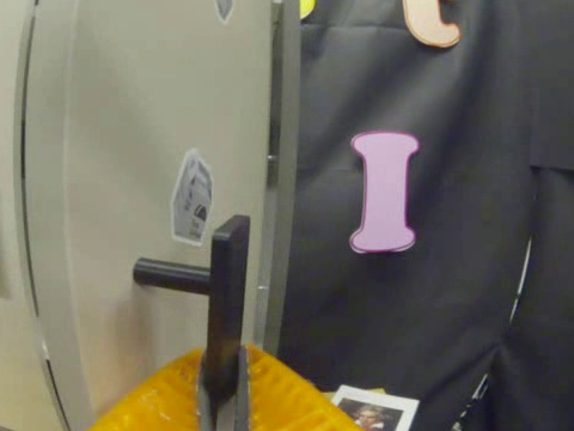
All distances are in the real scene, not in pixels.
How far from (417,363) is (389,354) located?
0.368 ft

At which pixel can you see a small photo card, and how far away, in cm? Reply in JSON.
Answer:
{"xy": [372, 416], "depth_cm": 63.5}

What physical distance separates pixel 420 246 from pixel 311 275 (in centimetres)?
29.2

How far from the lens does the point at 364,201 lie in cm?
90.1

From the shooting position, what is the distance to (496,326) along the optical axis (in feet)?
3.32

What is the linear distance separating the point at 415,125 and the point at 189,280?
0.88m

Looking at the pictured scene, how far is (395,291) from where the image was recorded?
958mm

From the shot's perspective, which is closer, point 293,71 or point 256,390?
point 256,390

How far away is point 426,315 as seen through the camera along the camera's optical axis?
98.4 centimetres

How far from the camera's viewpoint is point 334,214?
902 mm

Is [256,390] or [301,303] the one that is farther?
[301,303]

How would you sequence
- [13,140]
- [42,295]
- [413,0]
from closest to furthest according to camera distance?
1. [42,295]
2. [13,140]
3. [413,0]

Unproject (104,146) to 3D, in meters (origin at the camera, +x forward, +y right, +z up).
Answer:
(0.102, -0.053, 0.023)

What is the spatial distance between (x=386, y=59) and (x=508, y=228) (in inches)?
23.76

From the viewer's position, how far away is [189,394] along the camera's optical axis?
101 mm

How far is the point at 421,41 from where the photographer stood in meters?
0.85

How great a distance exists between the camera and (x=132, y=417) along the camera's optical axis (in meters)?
0.08

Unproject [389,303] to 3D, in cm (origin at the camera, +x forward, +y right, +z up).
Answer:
(96.3, 27.4, -25.9)
